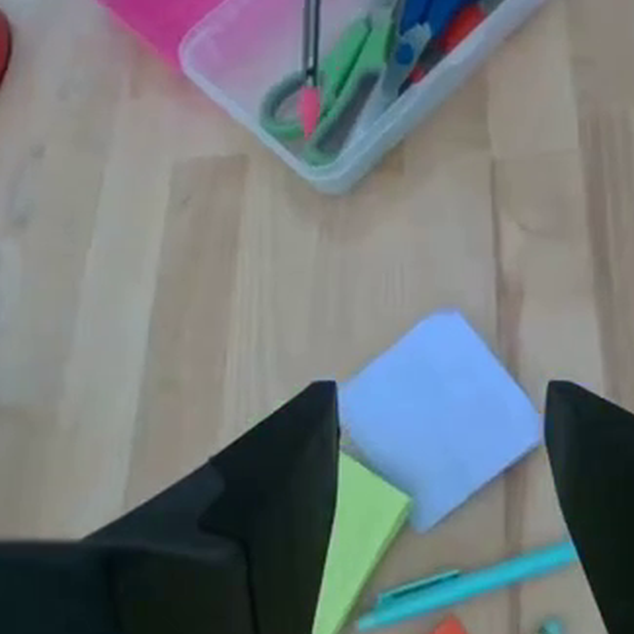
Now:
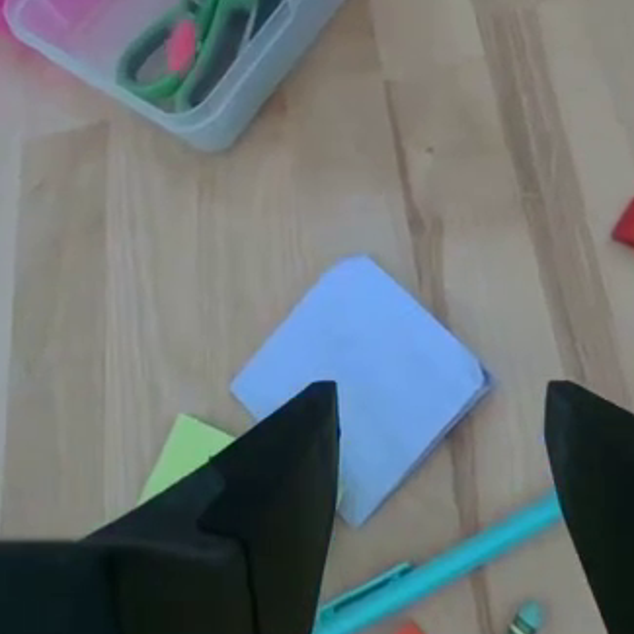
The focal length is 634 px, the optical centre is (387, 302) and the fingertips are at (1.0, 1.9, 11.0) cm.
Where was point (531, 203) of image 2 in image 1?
[601, 288]
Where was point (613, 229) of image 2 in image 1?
out of view
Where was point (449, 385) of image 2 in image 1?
[511, 431]
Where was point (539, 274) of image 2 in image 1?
[600, 350]
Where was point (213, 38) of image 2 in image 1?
[345, 95]
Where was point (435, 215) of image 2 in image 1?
[519, 285]
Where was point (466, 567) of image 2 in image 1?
[506, 581]
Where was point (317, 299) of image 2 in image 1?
[412, 343]
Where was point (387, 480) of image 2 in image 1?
[452, 498]
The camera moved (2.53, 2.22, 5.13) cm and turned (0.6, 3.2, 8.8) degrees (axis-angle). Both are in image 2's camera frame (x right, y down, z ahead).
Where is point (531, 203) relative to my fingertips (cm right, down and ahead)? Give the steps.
Match in image 1: (601, 288)
Lens distortion: small
With the camera's turn undone = (601, 288) rotated by (-0.6, -3.2, -8.8) degrees = (558, 265)
Parallax in y = 265 − 203 = 62 px
Pixels from centre = 265 − 302 = -37 px
Depth = (focal length × move down − pixels from centre × move ahead) ÷ parallax = (634 × 2.22 − (-37) × 5.13) ÷ 62 = (1407.48 − (-189.81)) ÷ 62 = 1597.29 ÷ 62 = 25.8 cm
Right of the camera = (x − centre x) × depth ÷ focal length = (531 − 387) × 25.8 ÷ 634 = 5.9 cm
Down from the camera = (y − centre y) × depth ÷ focal length = (203 − 302) × 25.8 ÷ 634 = -4.0 cm
Offset = (right, down, depth) − fingertips = (5.9, -4.0, 25.8) − (1.0, 1.9, 11.0) = (4.9, -5.9, 14.8) cm
Between the fingers? no
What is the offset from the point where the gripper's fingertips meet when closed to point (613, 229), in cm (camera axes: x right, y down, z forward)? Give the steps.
Match in image 1: out of view, so can't triangulate
Depth ≈ 24.5 cm
Right of the camera = (x − centre x) × depth ÷ focal length = (613 − 387) × 24.5 ÷ 634 = 8.7 cm
Down from the camera = (y − centre y) × depth ÷ focal length = (229 − 302) × 24.5 ÷ 634 = -2.8 cm
Offset = (right, down, depth) − fingertips = (8.7, -2.8, 24.5) − (1.0, 1.9, 11.0) = (7.7, -4.7, 13.5) cm
Between the fingers? no
